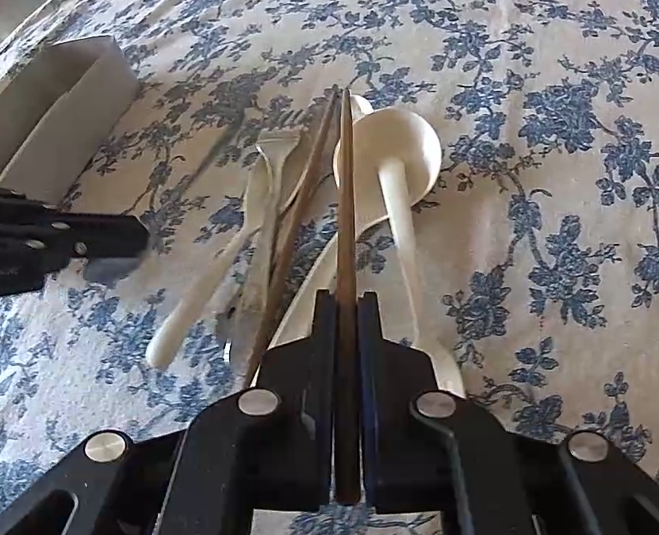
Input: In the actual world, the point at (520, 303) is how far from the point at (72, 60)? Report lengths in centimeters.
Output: About 43.4 centimetres.
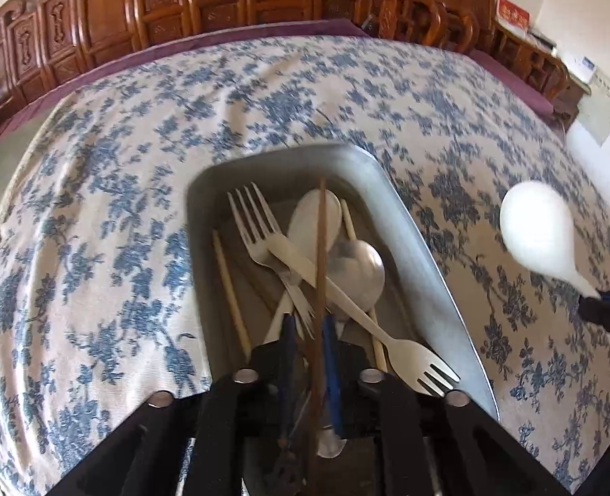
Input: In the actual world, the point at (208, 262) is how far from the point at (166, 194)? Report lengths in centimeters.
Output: About 9.7 centimetres.
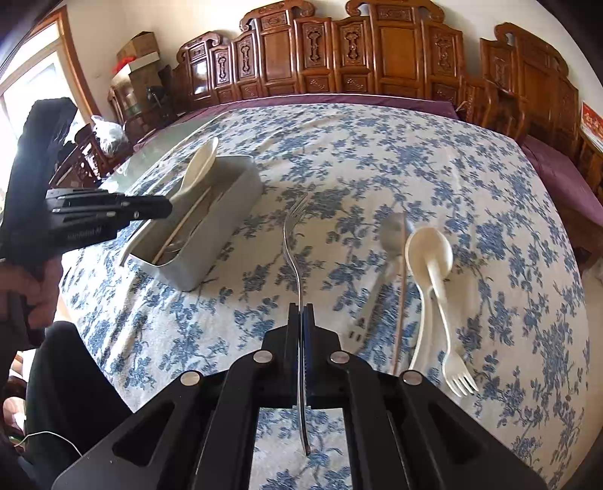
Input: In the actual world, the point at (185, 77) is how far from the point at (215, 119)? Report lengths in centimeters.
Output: About 133.2 centimetres.
